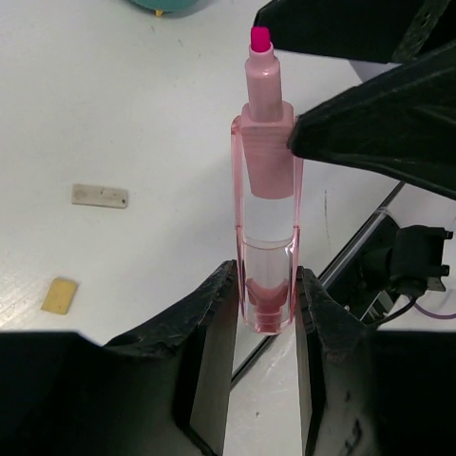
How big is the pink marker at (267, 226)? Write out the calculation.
Physical size: about 11.5 cm
Edge pixels: (267, 29), (267, 333)
Apparent size = 333 - 29 = 304 px
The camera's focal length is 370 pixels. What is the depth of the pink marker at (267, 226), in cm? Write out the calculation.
Depth = focal length * physical size / apparent size = 370 * 11.5 / 304 = 14.0 cm
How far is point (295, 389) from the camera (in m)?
0.492
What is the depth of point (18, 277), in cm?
36.2
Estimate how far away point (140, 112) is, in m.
0.451
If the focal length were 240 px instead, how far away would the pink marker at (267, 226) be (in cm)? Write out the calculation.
Depth = focal length * physical size / apparent size = 240 * 11.5 / 304 = 9.1 cm
